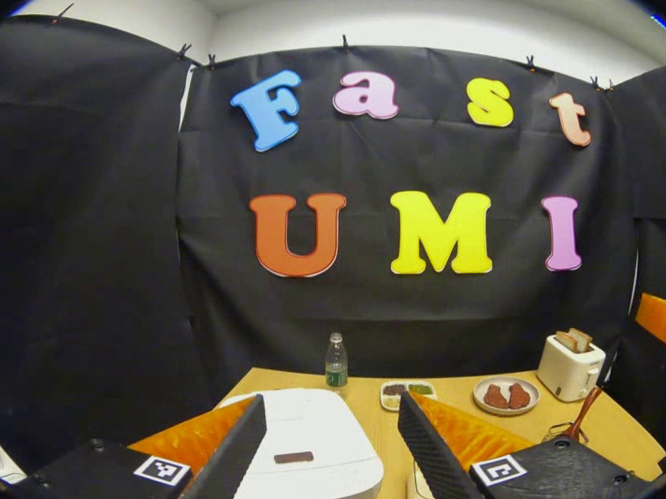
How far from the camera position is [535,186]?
0.79 metres

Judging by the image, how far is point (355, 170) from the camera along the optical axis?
0.89m

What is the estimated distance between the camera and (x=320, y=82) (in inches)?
34.47

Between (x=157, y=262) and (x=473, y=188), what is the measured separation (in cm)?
103.1

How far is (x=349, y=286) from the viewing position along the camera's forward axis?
901 millimetres

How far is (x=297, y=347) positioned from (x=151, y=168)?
80.9 cm

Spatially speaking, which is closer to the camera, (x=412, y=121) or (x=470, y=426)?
(x=470, y=426)

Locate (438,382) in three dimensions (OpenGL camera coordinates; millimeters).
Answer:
(291, -415, -713)

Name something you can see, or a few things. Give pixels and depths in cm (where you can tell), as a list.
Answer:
- rice cooker (305, 460)
- bottle (336, 363): 65.7 cm
- toaster (571, 366): 48.8 cm

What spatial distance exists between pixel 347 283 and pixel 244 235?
370 mm

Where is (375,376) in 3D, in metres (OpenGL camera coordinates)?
(0.138, -0.467, -0.884)

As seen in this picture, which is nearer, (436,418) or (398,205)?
(436,418)

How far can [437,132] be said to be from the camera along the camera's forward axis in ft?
2.79

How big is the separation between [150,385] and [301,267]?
26.37 inches

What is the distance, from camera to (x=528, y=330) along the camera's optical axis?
0.81 meters

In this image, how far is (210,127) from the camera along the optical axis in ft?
2.99

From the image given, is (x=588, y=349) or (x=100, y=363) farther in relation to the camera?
(x=100, y=363)

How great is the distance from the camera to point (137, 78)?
64.6 centimetres
